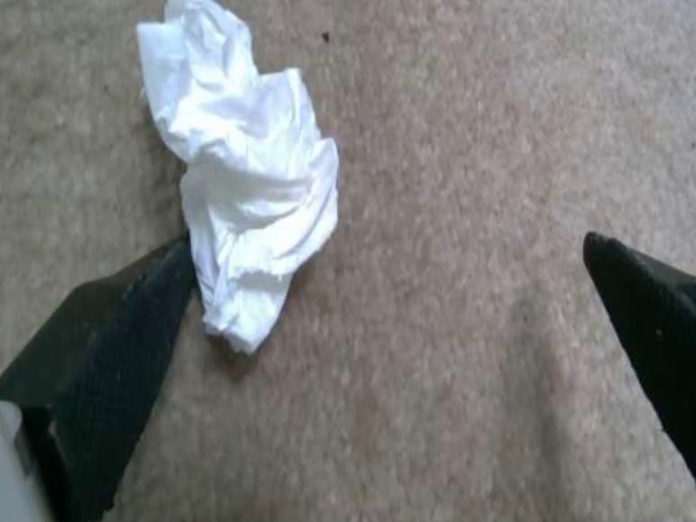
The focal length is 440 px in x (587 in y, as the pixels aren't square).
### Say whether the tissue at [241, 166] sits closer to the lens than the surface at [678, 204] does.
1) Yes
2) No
1)

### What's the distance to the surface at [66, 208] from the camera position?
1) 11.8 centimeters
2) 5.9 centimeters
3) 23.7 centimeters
1)

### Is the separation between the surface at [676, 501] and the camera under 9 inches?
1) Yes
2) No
1)

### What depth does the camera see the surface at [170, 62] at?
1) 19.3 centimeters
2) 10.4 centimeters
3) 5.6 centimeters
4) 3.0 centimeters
2)

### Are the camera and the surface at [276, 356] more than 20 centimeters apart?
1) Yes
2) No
2)

